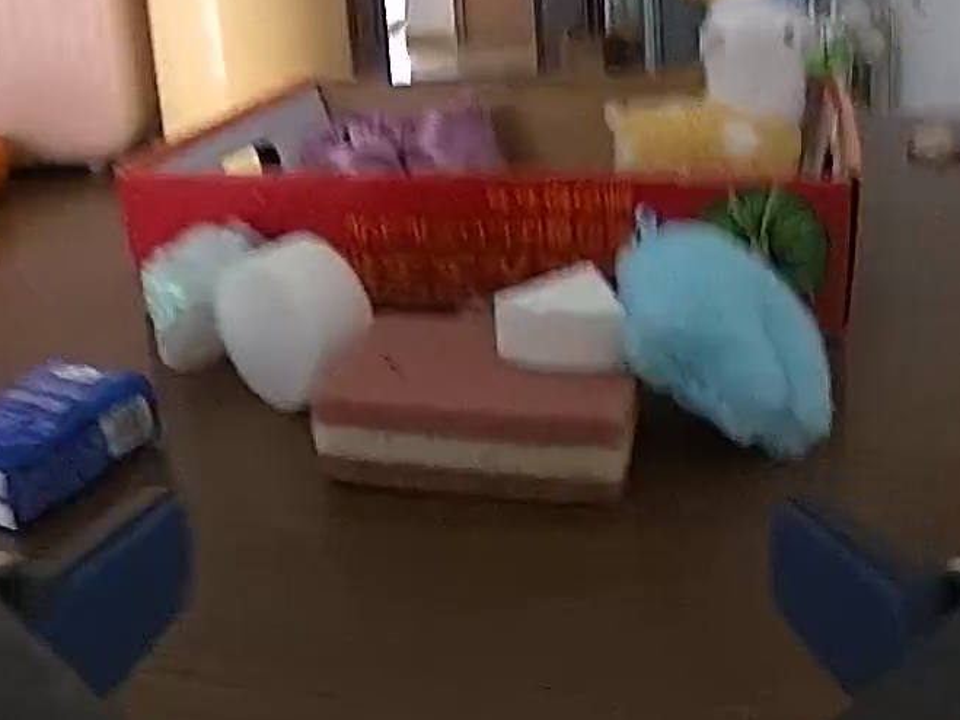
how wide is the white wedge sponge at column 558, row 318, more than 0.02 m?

yes

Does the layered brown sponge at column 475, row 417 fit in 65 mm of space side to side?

no

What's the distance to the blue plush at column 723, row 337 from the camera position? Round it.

Looks like 33 cm.

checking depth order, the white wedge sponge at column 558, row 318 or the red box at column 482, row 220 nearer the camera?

It's the white wedge sponge.

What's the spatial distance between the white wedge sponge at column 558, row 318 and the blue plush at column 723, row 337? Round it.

Best guess: 5 cm.

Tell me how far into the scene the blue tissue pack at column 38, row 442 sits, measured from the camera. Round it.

I'd estimate 33 cm.

